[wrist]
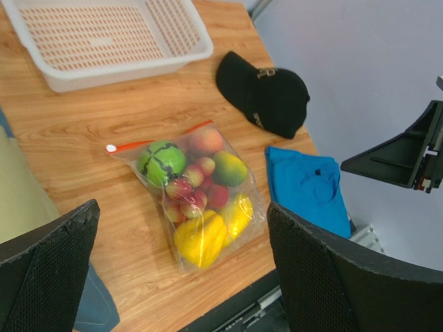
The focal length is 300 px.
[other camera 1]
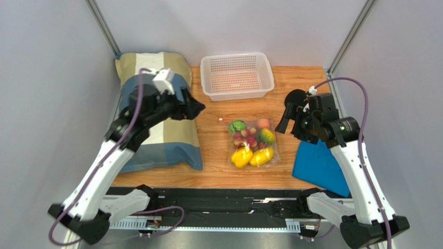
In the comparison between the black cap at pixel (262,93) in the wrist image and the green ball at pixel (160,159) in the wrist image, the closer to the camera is the green ball.
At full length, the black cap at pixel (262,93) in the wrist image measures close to 227 mm.
